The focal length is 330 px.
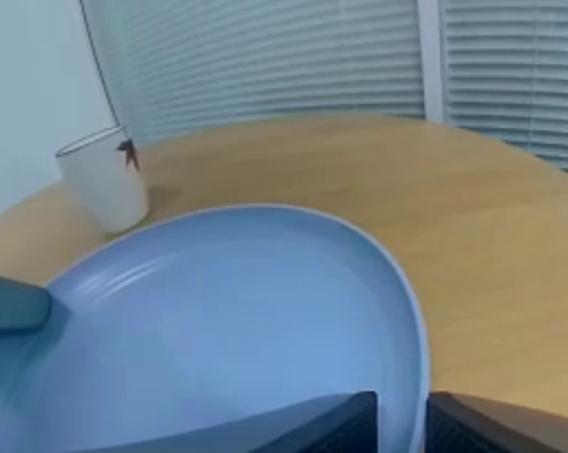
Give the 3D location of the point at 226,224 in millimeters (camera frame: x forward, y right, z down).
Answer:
(221, -36, -1)

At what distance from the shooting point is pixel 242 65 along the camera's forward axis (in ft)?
2.336

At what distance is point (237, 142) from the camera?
547mm

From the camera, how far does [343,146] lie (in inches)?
16.13

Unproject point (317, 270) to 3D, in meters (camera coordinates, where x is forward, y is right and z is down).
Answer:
(0.173, 0.016, 0.023)

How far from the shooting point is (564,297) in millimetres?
125

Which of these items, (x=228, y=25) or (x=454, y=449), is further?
(x=228, y=25)

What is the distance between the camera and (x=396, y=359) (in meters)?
0.126

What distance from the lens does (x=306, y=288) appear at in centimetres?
17.0

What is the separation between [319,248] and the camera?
179 mm

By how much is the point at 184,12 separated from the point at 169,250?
2.353ft

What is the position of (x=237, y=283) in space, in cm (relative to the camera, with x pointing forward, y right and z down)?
(19.6, -2.7, 3.2)

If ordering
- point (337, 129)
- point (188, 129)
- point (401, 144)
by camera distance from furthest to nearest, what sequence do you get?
point (188, 129) > point (337, 129) > point (401, 144)

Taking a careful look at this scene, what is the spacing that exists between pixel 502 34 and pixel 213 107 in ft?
2.154

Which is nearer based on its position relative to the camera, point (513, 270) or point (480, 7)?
point (513, 270)

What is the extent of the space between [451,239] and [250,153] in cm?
33.7

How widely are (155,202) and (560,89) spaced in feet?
1.899

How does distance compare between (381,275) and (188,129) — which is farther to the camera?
(188,129)

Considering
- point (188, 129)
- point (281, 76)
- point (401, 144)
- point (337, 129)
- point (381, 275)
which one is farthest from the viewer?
point (188, 129)

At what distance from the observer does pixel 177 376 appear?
6.86 inches

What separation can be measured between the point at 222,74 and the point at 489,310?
0.769 metres

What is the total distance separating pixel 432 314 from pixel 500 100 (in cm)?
45.9

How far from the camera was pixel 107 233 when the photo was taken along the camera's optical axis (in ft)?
1.198
